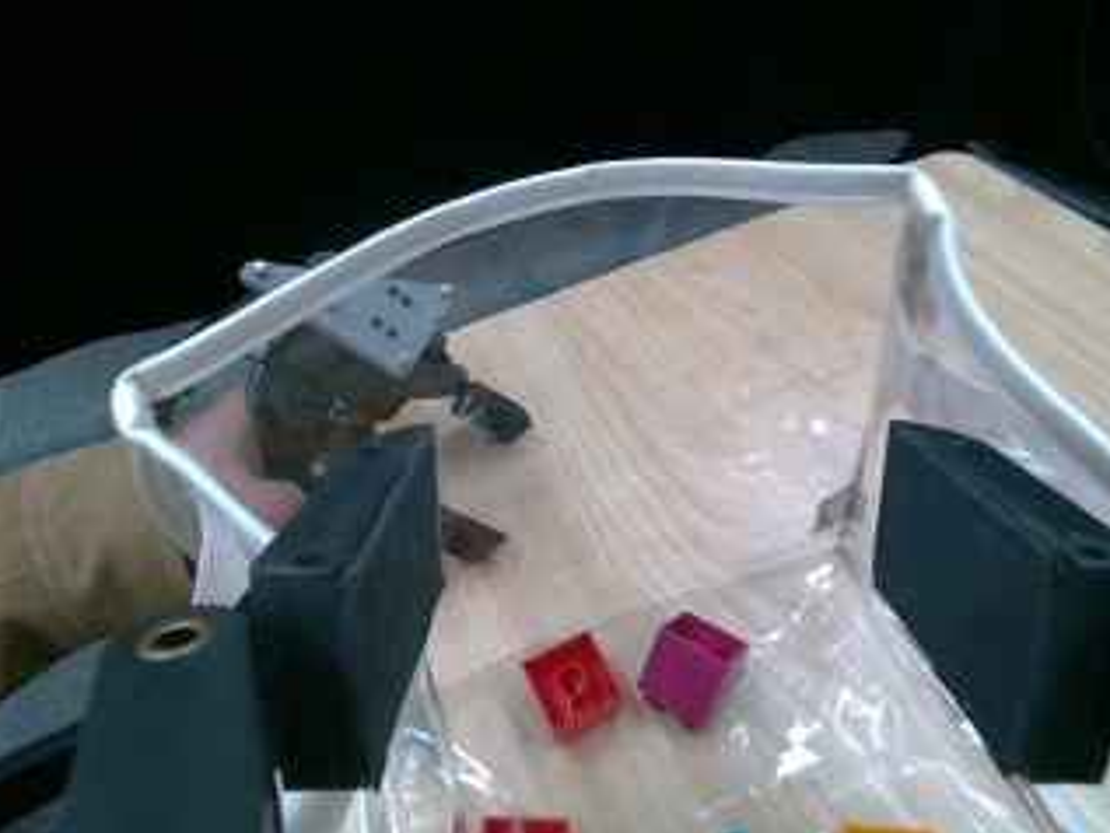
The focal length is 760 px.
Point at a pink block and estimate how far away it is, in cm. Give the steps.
Position in the image: (695, 652)
Edges: (653, 650), (718, 685)
Span in the image = √((718 − 653)² + (685 − 650)²) = 74 px
Actual span ≈ 2.8 cm
Distance = focal length × actual span / span in the image = 760 × 2.8 / 74 = 28.8 cm
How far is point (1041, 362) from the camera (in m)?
0.427
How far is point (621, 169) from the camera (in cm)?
21.1
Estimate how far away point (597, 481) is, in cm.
40.1
